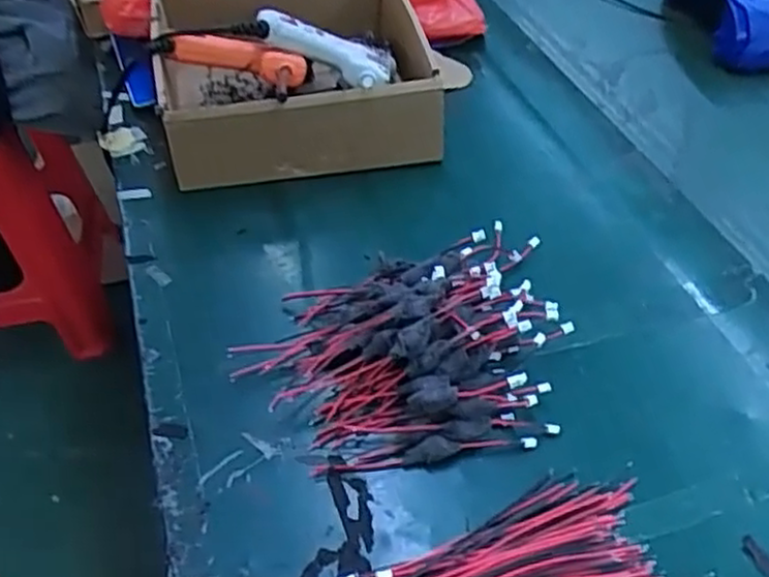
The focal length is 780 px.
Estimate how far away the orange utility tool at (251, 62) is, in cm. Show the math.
Edge pixels: (174, 36), (303, 84)
Physical size across the line of sight ≈ 10.8 cm
Size in pixels = √((303 - 174)² + (84 - 36)²) = 138 px
Depth = focal length · physical size / size in pixels = 780 · 10.8 / 138 = 61.0 cm
